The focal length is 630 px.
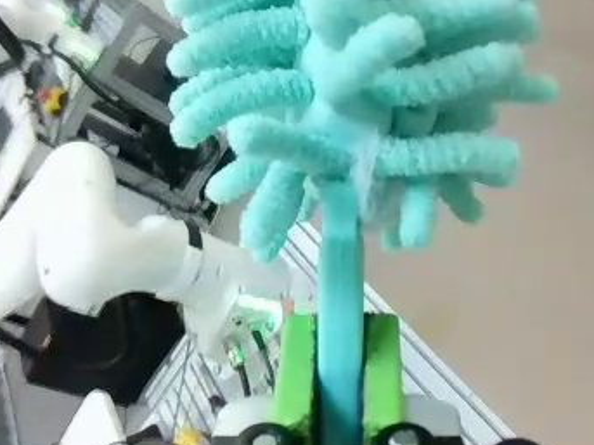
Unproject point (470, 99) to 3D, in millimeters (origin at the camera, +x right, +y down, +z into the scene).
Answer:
(31, -22, 108)

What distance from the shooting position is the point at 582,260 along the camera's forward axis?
0.52 m

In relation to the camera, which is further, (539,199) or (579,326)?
(539,199)

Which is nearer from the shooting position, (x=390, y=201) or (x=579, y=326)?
(x=390, y=201)

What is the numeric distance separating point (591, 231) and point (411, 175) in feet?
1.56

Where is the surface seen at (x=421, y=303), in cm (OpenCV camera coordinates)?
(12.7, 8.4, 63.1)

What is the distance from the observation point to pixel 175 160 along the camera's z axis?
98.45 inches

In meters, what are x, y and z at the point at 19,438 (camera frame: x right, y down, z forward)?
(-1.621, 1.267, 3.269)

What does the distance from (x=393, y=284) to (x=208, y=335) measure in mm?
382

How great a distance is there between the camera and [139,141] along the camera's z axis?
2.55 metres

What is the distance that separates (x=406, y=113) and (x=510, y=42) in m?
0.02

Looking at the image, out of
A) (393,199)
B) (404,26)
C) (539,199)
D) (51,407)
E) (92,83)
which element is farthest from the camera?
(51,407)

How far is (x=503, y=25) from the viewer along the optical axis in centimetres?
10.3

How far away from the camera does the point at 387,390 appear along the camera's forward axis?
4.64 inches

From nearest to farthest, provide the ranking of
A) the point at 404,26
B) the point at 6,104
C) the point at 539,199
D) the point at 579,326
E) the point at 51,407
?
the point at 404,26 < the point at 579,326 < the point at 539,199 < the point at 6,104 < the point at 51,407

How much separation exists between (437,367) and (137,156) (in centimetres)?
209.2

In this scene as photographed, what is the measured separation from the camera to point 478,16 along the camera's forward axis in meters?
0.10

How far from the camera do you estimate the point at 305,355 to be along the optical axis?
0.13 metres

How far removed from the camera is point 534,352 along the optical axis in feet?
1.71

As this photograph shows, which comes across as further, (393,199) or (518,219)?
(518,219)

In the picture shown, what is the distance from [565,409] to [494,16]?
1.544ft

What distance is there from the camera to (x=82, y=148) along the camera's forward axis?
84.0cm

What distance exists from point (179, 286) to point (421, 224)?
0.79 meters
